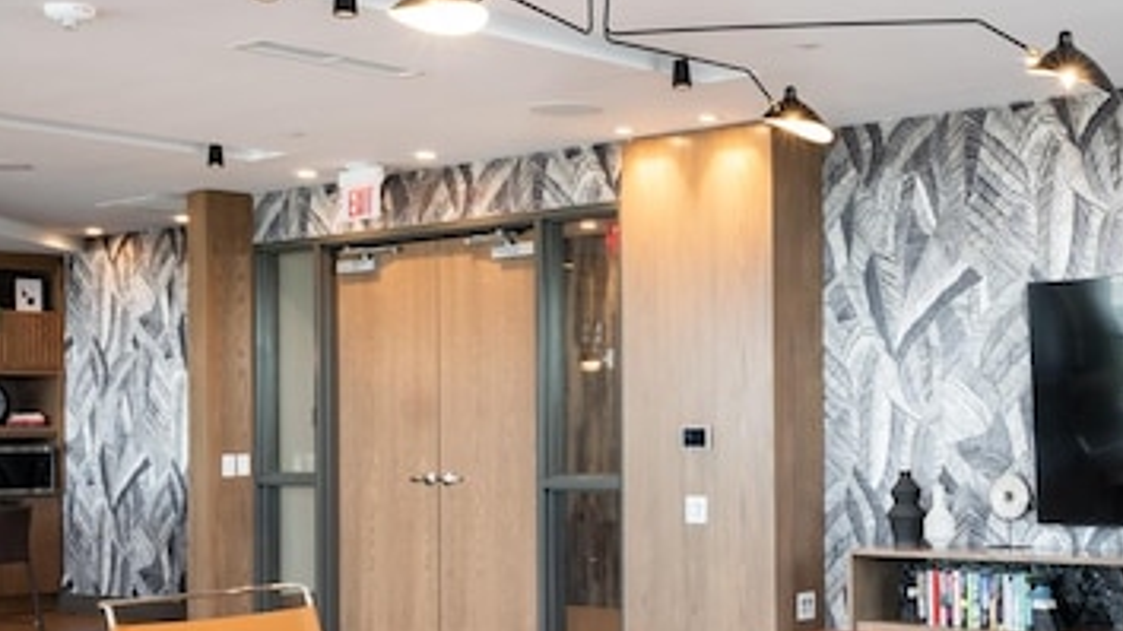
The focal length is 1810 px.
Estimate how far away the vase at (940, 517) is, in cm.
816.4
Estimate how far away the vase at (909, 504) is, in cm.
822.7
